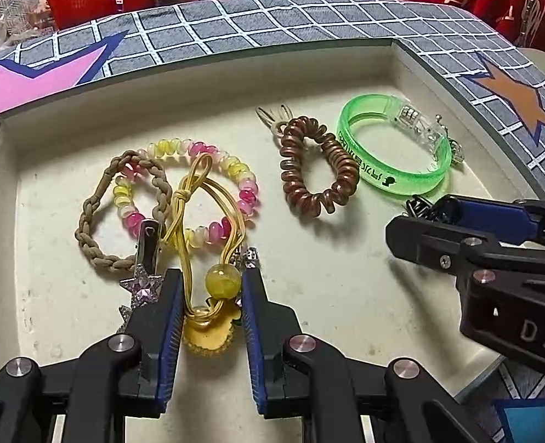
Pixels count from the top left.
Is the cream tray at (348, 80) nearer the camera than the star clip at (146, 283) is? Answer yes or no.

no

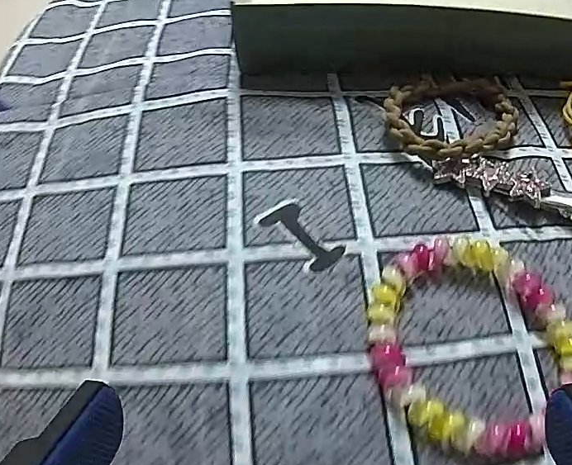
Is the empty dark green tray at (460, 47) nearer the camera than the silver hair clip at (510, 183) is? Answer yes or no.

no

